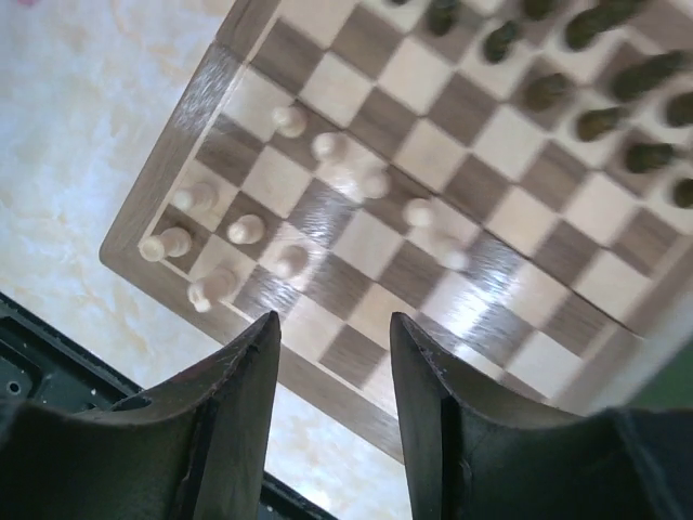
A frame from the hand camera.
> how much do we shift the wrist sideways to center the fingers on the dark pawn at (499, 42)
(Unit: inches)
Right: 3.0 in.
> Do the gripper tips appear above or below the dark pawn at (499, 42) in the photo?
Below.
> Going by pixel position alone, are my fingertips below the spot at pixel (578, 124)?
Yes.
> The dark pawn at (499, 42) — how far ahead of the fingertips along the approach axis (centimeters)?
12.5 cm.
